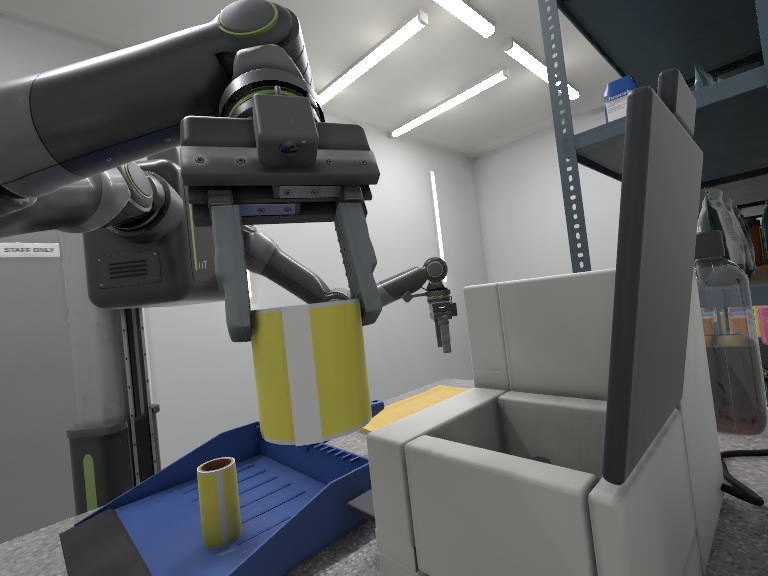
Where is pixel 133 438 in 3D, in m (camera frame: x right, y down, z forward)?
(-0.522, 0.313, 0.801)

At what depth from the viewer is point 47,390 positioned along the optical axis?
6.097 ft

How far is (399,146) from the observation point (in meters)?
3.810

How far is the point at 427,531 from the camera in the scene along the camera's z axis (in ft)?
0.719

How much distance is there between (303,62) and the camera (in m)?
0.285

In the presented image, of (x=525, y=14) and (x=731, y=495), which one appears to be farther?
(x=525, y=14)

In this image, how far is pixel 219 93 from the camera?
0.887 feet

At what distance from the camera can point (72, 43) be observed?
206.0cm

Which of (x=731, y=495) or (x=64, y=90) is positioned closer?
(x=64, y=90)

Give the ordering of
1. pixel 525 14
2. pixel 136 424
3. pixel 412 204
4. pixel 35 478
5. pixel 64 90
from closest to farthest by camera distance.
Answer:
pixel 64 90 → pixel 136 424 → pixel 35 478 → pixel 525 14 → pixel 412 204

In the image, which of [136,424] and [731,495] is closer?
[731,495]

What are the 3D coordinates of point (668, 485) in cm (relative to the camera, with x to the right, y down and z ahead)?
(14.7, 10.2, 19.9)

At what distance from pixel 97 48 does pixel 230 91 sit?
2702 mm

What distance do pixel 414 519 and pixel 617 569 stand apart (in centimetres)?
10.9

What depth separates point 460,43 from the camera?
2.505m

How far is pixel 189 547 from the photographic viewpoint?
12.99 inches

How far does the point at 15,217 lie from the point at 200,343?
2.180 meters

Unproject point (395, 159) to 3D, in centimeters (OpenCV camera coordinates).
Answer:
(11.2, -125.4, 375.1)

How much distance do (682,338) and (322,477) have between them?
0.361 m

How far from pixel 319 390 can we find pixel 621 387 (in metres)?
0.124

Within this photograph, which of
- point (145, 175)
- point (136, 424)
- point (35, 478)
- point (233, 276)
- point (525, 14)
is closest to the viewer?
point (233, 276)

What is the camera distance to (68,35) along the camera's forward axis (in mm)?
2052

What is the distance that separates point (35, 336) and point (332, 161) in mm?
2327
